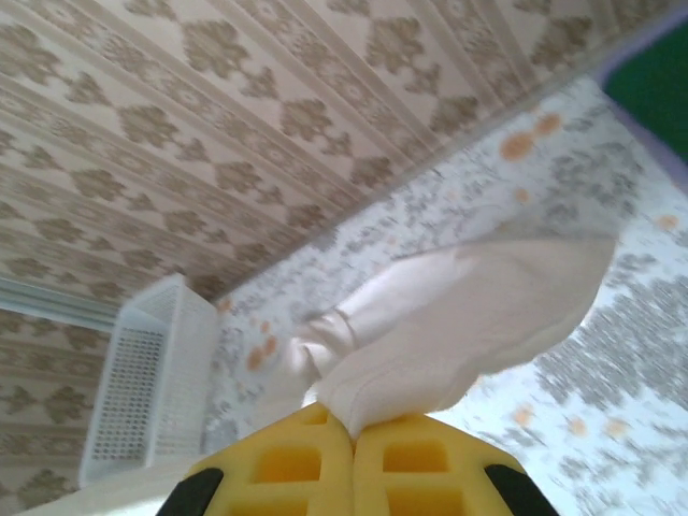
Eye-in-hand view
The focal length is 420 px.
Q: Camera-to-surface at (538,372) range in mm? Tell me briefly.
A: 394 mm.
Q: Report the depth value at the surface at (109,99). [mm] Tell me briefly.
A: Maybe 479 mm.
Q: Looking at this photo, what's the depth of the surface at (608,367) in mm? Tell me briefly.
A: About 357 mm.
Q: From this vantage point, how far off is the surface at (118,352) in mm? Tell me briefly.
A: Close to 843 mm.
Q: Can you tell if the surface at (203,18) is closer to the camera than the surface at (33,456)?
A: yes
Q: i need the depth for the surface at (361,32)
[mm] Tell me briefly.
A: 445 mm from the camera.
